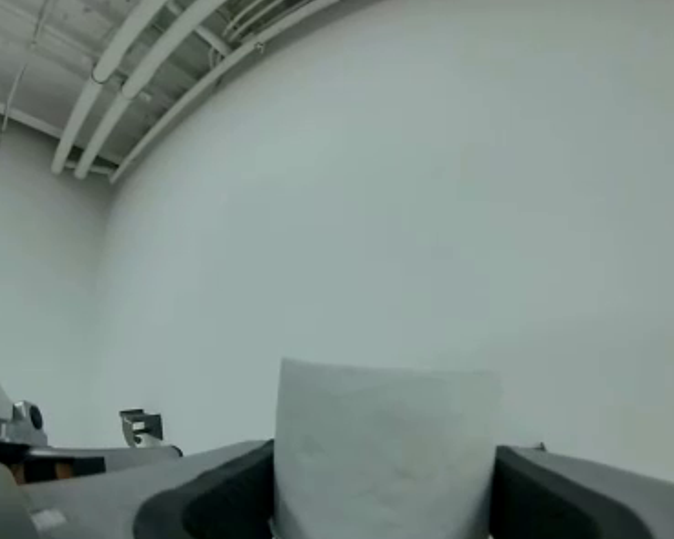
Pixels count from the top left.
Is the camera more than 1 metre away from the surface at (327, 285)? True or false?
false
How far from the surface at (453, 187) is the surface at (380, 519)?
approx. 0.533 metres
Depth reading at the surface at (453, 187)?
approx. 0.490 metres
what depth is the surface at (380, 519) at
approx. 0.053 metres
is the camera less than 0.3 metres away from the surface at (404, 254)
True or false?
false
Say which is nearer to the lens: the surface at (305, 291) or the surface at (179, 218).
the surface at (305, 291)
